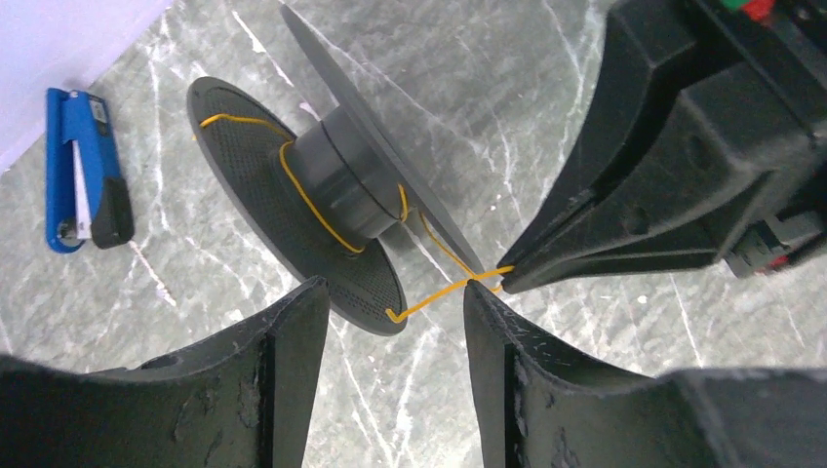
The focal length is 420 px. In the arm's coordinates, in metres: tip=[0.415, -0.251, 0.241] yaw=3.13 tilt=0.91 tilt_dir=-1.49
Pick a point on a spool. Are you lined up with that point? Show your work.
Spool: pixel (348, 165)
Going straight down, the gripper lands at: (437, 261)
Error right in the picture ≈ -0.040 m
Error up in the picture ≈ 0.058 m
Picture right, in the arm's axes = (cos(yaw), sin(yaw)) = (cos(3.13), sin(3.13)) = (-1.000, 0.012)
Picture up, in the arm's axes = (-sin(yaw), cos(yaw)) = (-0.012, -1.000)
Move = error right × picture right + error up × picture up = -0.040 × (-1.000, 0.012) + 0.058 × (-0.012, -1.000) = (0.039, -0.058) m
Target = tip + move = (0.415, -0.251) + (0.039, -0.058) = (0.454, -0.309) m
Distance to move = √(0.039² + (-0.058)²) = 0.070 m
Lined up (within 0.02 m)? 0.070 ≥ 0.02, so no
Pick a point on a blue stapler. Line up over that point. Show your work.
Blue stapler: pixel (87, 194)
Going straight down, the gripper lands at: (437, 261)
Error right in the picture ≈ -0.324 m
Error up in the picture ≈ 0.057 m
Picture right, in the arm's axes = (cos(yaw), sin(yaw)) = (cos(3.13), sin(3.13)) = (-1.000, 0.012)
Picture up, in the arm's axes = (-sin(yaw), cos(yaw)) = (-0.012, -1.000)
Move = error right × picture right + error up × picture up = -0.324 × (-1.000, 0.012) + 0.057 × (-0.012, -1.000) = (0.323, -0.061) m
Target = tip + move = (0.415, -0.251) + (0.323, -0.061) = (0.738, -0.312) m
Distance to move = √(0.323² + (-0.061)²) = 0.329 m
Lined up before the move (within 0.02 m)? 0.329 ≥ 0.02, so no
